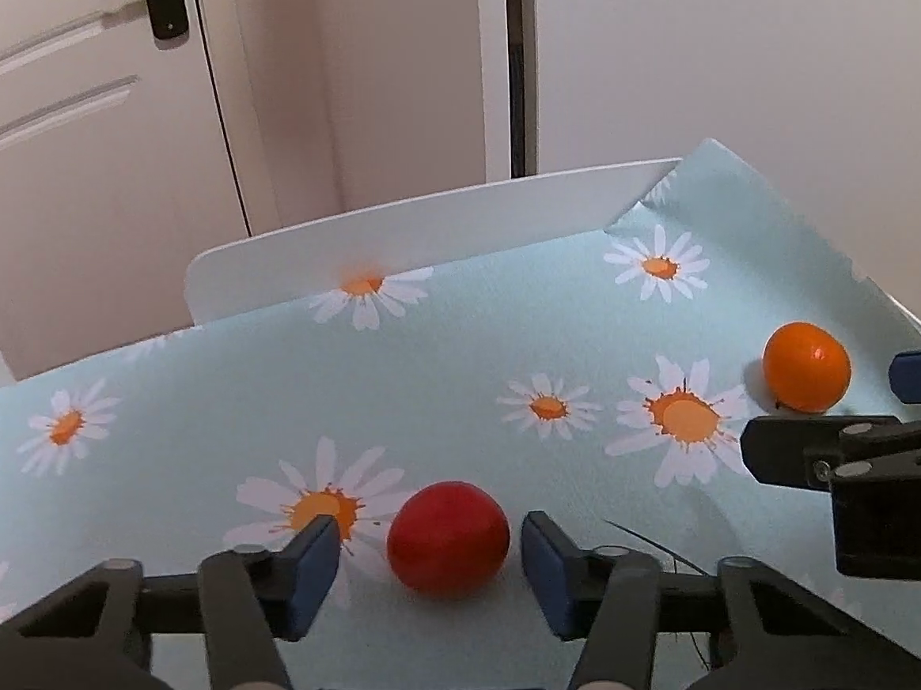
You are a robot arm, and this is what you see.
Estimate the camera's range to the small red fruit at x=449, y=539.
5.8 inches
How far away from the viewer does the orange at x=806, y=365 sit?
7.2 inches
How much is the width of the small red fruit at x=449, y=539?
1.3 inches
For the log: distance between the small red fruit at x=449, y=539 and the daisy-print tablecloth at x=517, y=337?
4.6 inches
